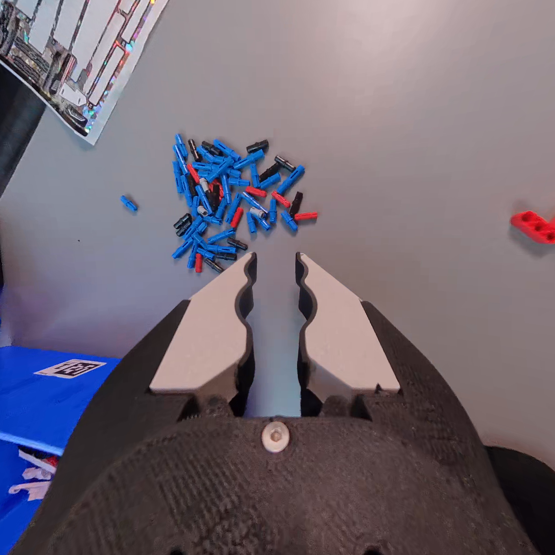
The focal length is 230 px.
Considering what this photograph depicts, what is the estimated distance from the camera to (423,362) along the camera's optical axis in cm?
7.1

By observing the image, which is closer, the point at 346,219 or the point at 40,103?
the point at 346,219

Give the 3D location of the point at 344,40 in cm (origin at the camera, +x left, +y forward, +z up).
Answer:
(-4.3, 14.9, 15.1)

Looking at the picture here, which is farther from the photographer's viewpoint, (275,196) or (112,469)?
(275,196)

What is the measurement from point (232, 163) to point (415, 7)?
0.142m

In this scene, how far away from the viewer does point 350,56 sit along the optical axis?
14.9 centimetres

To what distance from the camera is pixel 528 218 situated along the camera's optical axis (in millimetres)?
132

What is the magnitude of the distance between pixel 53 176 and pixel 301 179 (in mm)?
231

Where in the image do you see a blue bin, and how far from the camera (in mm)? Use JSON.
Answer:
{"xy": [39, 399], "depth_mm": 142}

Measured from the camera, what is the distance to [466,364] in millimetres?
152

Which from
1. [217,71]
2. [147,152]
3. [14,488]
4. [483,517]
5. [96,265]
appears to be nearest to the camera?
[483,517]

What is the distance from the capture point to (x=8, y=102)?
0.219m

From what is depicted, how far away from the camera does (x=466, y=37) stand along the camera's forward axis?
134mm

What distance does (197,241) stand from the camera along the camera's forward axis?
182mm

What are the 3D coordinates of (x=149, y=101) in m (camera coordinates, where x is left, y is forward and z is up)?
(0.102, 0.185, 0.141)

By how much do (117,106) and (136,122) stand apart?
0.021 m

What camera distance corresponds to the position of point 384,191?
153 millimetres

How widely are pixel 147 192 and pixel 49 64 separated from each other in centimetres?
14.2
